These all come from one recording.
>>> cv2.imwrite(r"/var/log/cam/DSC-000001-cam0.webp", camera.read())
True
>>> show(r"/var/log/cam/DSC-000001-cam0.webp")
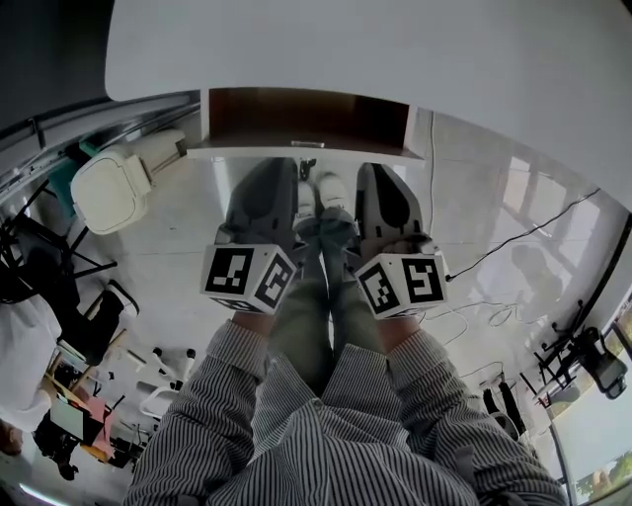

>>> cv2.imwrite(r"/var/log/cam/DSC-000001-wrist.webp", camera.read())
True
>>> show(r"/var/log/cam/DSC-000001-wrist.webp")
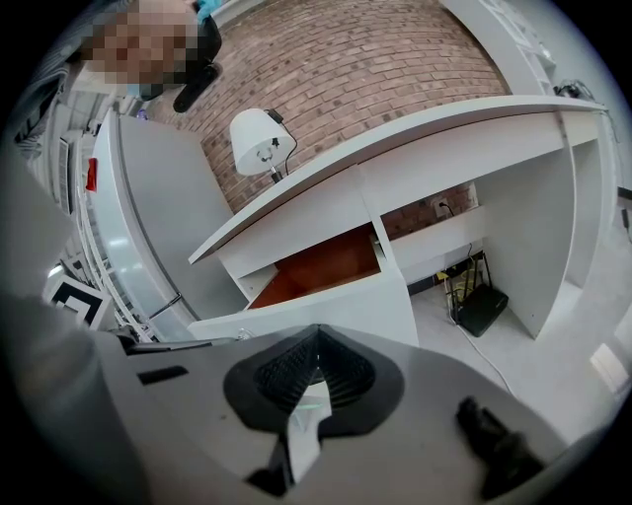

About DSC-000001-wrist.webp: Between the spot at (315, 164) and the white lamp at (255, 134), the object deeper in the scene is the white lamp at (255, 134).
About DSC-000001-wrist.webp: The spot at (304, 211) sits 21.6 cm from the camera.
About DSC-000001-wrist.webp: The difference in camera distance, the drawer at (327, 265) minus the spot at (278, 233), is 13.1 cm.
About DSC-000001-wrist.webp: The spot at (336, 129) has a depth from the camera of 63.4 cm.
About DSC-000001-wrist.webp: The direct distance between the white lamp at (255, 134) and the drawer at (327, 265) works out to 43.3 cm.
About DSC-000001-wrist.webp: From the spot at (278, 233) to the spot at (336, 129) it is 71.7 cm.
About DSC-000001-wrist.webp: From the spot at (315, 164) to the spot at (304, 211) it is 8.9 cm.
